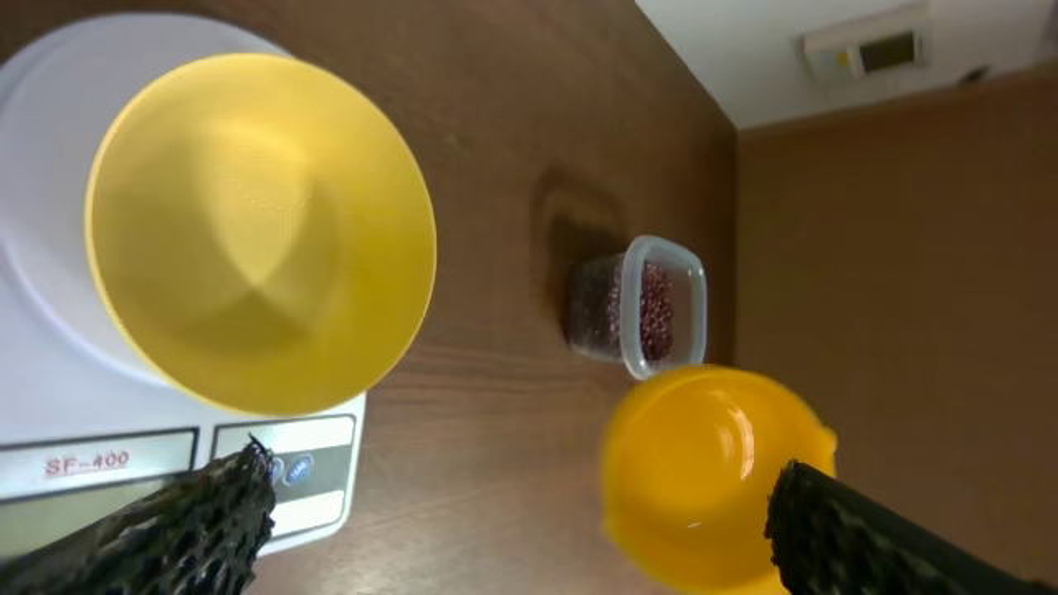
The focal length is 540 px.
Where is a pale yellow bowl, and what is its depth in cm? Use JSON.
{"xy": [258, 217], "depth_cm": 21.1}
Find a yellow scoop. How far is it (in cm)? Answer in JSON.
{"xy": [711, 427], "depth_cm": 16.6}
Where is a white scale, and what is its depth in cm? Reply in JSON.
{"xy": [104, 432], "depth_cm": 18.6}
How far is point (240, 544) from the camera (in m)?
0.085
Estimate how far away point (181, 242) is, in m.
0.189
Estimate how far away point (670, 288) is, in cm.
53.6
